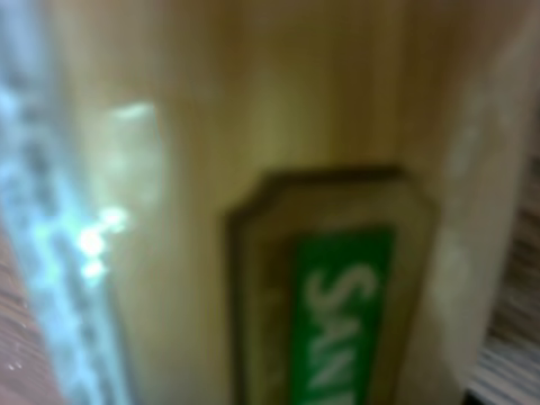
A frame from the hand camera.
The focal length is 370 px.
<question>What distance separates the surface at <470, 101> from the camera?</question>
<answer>~6.3cm</answer>
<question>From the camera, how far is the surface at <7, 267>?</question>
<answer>~16.8cm</answer>
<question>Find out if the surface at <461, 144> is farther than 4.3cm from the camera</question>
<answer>yes</answer>
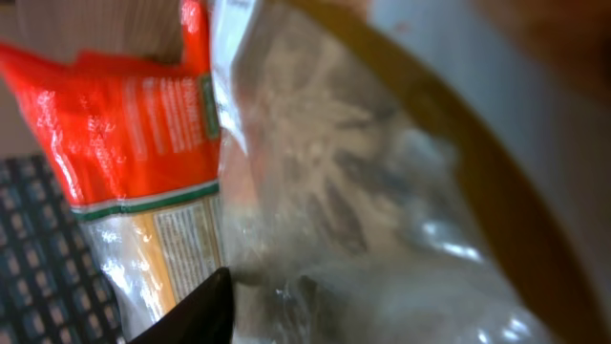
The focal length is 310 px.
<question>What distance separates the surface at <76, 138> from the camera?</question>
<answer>~10.4cm</answer>
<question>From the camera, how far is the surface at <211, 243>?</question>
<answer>~13.1cm</answer>
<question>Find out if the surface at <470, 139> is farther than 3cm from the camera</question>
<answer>yes</answer>
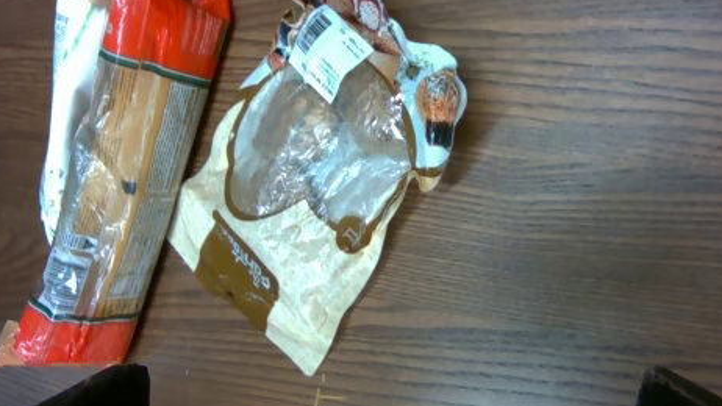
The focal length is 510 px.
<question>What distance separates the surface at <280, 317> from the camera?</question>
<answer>~32.2cm</answer>
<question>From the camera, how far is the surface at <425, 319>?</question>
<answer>~30.0cm</answer>
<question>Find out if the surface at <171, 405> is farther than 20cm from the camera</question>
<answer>yes</answer>
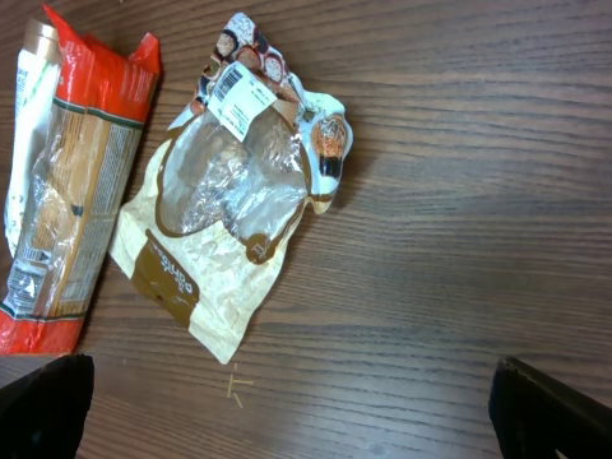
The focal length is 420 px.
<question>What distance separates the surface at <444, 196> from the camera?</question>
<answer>~26.7cm</answer>
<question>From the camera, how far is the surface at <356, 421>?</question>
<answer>~30.1cm</answer>
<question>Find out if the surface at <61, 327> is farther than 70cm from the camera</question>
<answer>no</answer>
